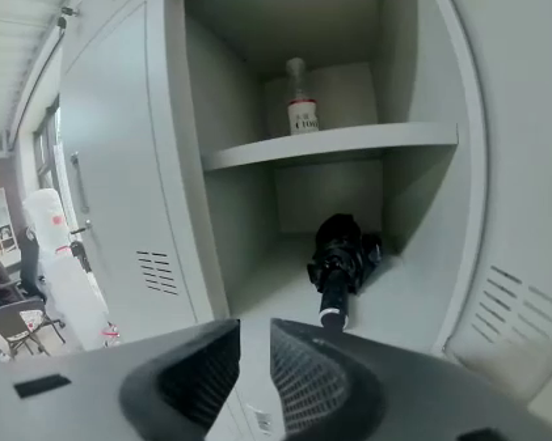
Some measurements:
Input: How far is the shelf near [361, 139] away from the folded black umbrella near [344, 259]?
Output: 0.164 m
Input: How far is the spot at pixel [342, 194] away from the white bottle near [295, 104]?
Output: 0.272 m
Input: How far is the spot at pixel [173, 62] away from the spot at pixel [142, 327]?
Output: 0.413 m
